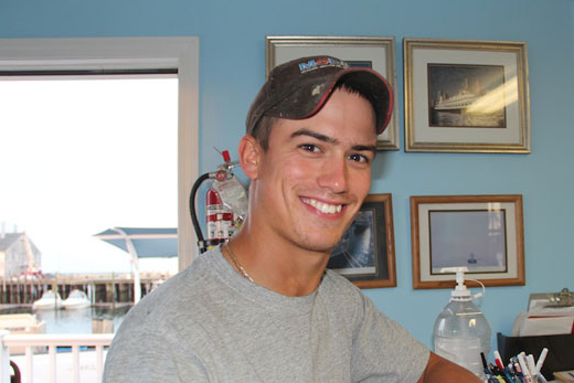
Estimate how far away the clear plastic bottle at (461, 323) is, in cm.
191.6
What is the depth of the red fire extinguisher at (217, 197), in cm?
170.7
